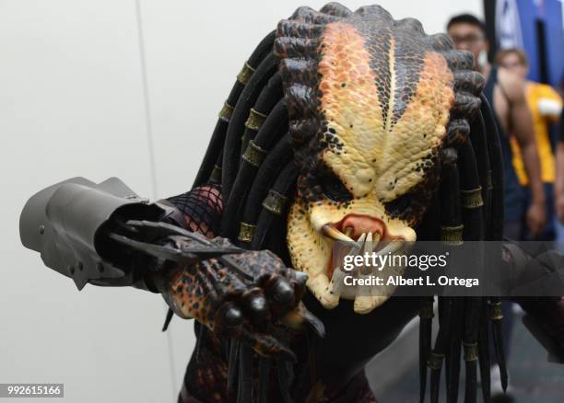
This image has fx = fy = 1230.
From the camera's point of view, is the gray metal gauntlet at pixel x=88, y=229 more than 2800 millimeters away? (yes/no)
No

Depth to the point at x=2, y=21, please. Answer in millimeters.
1939

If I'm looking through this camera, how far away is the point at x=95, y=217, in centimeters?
148.4

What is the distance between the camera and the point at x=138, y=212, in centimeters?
151.6

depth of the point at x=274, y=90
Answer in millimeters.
1664

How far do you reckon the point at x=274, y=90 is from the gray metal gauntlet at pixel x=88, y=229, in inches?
13.4

